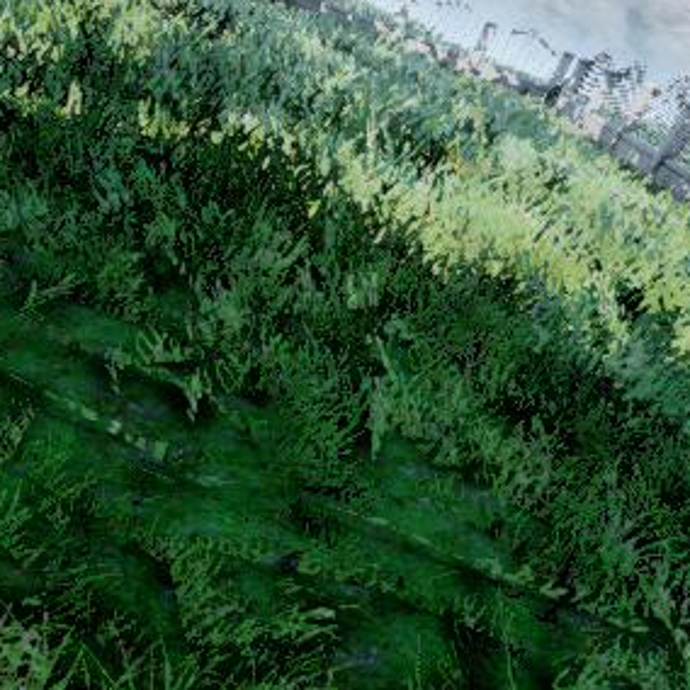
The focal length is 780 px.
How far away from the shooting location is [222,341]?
5.29 meters

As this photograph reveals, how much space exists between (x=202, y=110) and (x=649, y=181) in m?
14.7

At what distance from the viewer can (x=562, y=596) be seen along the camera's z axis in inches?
180

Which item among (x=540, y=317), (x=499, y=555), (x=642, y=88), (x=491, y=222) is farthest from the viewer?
(x=642, y=88)

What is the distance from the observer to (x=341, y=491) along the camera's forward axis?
4494 millimetres

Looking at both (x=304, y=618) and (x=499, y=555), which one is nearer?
(x=304, y=618)

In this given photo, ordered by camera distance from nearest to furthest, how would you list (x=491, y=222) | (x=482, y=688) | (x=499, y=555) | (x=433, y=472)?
1. (x=482, y=688)
2. (x=499, y=555)
3. (x=433, y=472)
4. (x=491, y=222)

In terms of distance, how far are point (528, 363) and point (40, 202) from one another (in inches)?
174

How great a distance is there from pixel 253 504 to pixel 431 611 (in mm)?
1008

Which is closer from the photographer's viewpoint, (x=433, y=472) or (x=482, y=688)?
(x=482, y=688)

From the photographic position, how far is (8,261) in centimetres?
514

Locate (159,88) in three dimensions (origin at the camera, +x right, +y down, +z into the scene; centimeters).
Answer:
(-259, -351, 1052)

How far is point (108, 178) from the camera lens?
692 centimetres

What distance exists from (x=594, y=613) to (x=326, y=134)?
316 inches

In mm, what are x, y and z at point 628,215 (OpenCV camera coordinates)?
(4768, -2252, 15225)

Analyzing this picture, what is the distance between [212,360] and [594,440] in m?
3.10

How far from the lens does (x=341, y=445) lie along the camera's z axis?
4721 millimetres

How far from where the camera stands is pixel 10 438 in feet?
11.6

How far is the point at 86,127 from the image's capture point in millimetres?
7842

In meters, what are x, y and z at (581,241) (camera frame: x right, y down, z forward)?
(2.93, -1.31, 11.06)

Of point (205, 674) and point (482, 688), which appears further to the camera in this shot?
point (482, 688)

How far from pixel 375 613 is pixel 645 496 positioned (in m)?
3.08

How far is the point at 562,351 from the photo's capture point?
756 cm
